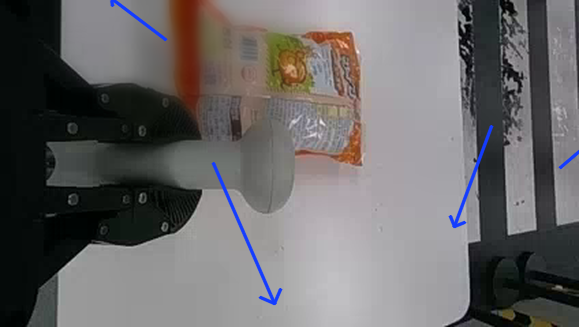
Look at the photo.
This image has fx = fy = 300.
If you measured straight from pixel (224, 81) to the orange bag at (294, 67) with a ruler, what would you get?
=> 0.072 meters
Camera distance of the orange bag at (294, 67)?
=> 0.296 meters
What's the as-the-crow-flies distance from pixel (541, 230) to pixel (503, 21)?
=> 1.580 meters
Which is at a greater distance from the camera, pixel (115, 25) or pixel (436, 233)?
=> Pixel (436, 233)
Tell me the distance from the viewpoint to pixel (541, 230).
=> 2.221 meters
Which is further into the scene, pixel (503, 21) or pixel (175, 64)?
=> Pixel (503, 21)
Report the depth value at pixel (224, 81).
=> 0.268 meters
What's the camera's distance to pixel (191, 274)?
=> 0.307 meters
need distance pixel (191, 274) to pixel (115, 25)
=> 0.259 meters
